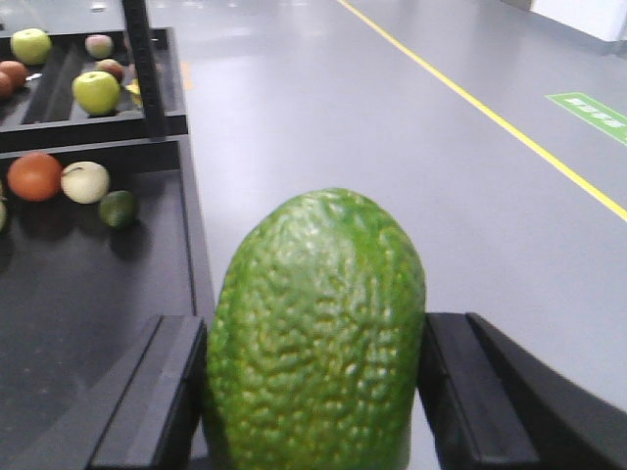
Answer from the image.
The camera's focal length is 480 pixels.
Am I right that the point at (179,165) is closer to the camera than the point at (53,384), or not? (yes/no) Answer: no
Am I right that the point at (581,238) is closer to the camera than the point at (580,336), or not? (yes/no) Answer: no
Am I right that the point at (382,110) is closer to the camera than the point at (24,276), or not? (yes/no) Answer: no
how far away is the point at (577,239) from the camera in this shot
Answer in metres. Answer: I'd estimate 2.0 m.
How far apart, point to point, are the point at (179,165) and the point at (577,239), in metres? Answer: Estimated: 1.7 m.
